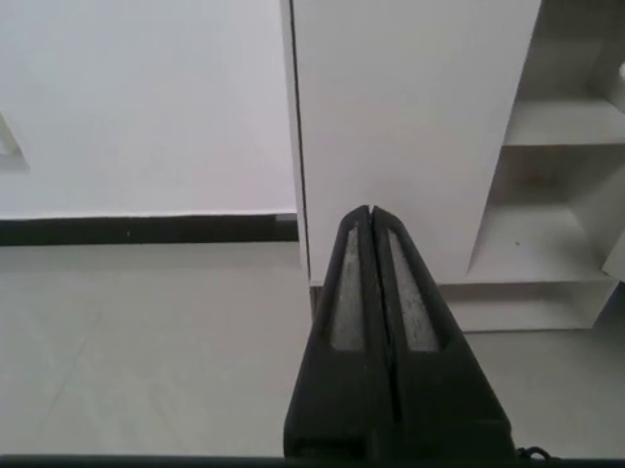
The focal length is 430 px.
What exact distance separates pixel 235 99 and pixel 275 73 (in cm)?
8.1

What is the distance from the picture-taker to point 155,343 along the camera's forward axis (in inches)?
27.69

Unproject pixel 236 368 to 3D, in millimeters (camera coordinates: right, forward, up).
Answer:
(-119, 666, -211)

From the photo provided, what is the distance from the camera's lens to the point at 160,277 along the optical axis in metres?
0.802

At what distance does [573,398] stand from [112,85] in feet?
2.841

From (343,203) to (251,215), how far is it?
0.338 metres

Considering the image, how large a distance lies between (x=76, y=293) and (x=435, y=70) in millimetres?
715

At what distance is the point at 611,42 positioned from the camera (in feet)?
1.924

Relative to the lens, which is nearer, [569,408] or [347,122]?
[347,122]

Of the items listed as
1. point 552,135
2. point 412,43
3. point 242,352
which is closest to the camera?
point 412,43

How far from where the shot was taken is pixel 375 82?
0.425 meters

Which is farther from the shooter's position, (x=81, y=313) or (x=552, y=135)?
(x=81, y=313)

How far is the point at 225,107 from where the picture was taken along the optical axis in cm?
70.2

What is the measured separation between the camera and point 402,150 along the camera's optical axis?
0.475 meters

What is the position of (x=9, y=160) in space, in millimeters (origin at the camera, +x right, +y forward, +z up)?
(-531, 763, 129)

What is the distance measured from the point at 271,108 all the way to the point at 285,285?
0.311 metres

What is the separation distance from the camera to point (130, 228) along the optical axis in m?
0.831

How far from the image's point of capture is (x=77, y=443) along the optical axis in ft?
1.928

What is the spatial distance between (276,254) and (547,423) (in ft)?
1.748

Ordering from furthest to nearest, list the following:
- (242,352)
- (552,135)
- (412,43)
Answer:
(242,352)
(552,135)
(412,43)

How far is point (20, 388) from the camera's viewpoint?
0.656 m

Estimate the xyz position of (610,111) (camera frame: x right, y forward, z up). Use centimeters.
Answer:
(42.0, 57.0, 17.4)
